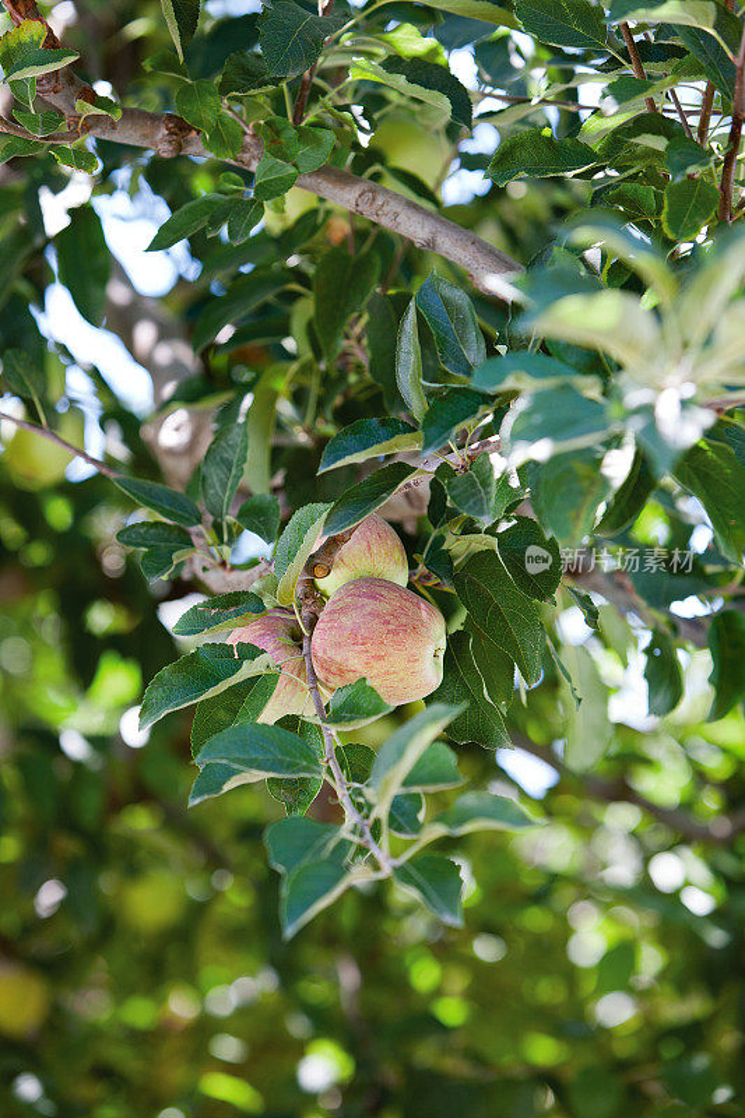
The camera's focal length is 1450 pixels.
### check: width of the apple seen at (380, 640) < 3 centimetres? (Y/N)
N.

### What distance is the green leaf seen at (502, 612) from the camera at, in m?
Roughly 0.799 metres.

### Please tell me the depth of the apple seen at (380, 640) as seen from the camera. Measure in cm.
Roughly 74.6 centimetres.

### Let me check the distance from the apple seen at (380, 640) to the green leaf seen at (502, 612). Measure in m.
Roughly 0.087 metres.

